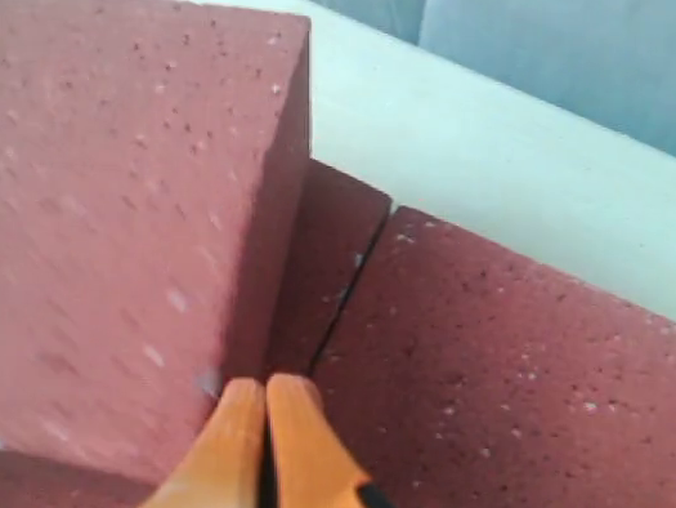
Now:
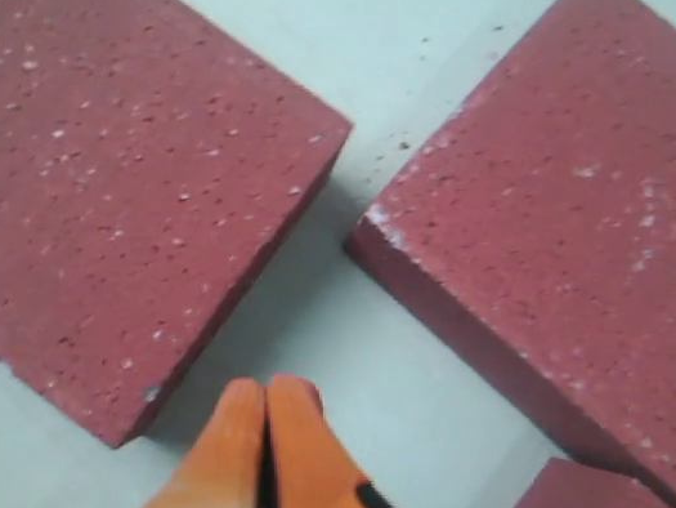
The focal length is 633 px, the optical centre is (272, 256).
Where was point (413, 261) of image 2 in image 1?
out of view
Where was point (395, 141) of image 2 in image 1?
out of view
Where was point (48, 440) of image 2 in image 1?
out of view
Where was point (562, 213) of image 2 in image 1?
out of view
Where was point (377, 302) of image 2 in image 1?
out of view
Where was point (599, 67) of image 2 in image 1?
out of view
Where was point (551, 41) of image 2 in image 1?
out of view
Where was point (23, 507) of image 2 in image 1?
out of view
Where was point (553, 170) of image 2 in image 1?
out of view
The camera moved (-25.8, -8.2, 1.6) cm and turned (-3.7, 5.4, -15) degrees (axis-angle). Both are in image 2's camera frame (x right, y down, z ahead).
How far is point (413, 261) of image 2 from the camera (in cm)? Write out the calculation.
Match in image 1: out of view, so can't triangulate
Depth: about 19.2 cm
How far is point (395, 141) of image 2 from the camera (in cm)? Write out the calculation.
Match in image 1: out of view, so can't triangulate
Depth: about 24.6 cm
